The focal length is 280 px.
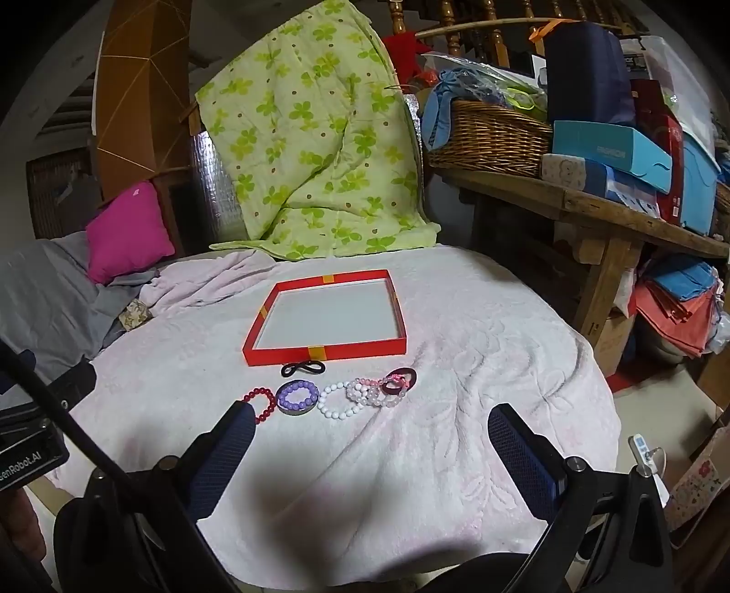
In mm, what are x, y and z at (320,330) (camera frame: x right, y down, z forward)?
(-90, 16, 501)

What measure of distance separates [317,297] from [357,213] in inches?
19.65

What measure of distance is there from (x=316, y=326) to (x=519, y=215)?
94.4cm

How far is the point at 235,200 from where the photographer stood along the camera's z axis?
3.467 ft

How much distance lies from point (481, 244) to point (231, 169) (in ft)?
3.808

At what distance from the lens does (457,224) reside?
46.87 inches

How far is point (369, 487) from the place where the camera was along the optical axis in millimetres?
260

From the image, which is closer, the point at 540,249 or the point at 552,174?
the point at 552,174

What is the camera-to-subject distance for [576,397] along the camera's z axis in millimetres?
319

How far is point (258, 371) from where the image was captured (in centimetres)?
42.7

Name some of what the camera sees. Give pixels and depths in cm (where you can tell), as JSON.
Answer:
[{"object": "white beads", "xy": [336, 402], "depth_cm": 36.1}, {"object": "red bracelet", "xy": [261, 404]}, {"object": "white remote", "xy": [640, 449]}]

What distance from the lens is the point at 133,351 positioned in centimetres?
51.3

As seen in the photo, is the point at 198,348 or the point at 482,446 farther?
the point at 198,348

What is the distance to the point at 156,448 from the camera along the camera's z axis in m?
0.293

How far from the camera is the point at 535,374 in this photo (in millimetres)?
365

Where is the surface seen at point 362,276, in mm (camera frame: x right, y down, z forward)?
(-18, -104, 647)

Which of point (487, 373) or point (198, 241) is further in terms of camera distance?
point (198, 241)

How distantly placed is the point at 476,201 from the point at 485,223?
11.0 centimetres
